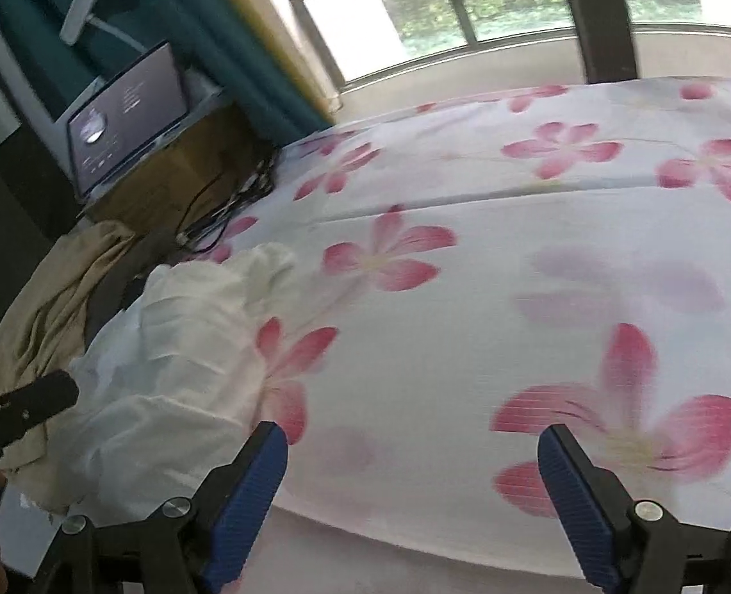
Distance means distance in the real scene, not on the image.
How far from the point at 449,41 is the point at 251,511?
2022 millimetres

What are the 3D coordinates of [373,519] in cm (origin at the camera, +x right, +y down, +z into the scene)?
(0.1, 9.5, 15.1)

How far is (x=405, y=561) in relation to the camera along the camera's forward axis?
0.131 m

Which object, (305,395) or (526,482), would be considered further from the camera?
(305,395)

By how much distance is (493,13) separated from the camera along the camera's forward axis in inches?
55.38

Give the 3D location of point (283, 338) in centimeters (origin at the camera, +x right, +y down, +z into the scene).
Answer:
(-5.6, 2.7, 26.6)

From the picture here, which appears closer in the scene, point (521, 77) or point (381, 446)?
point (381, 446)

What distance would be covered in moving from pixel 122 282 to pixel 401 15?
5.995 ft

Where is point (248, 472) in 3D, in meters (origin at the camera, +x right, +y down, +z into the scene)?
(-0.030, 0.042, 0.088)

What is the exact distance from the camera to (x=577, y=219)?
8.49 inches

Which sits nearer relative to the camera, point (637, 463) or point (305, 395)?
point (637, 463)

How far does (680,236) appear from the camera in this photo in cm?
16.8

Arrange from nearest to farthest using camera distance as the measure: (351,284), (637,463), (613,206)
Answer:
(637,463)
(613,206)
(351,284)

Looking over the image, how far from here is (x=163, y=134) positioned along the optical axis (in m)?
0.478

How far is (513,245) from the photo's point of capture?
226 mm

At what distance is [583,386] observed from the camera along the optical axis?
14.7 cm

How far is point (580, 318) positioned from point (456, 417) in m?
0.077

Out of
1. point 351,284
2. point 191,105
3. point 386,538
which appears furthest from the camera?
point 191,105

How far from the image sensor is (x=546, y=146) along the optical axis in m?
0.291

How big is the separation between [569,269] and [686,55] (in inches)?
71.51

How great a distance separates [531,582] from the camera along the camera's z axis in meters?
0.103

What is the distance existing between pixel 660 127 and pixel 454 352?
0.271 m

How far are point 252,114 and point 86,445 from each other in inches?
19.61
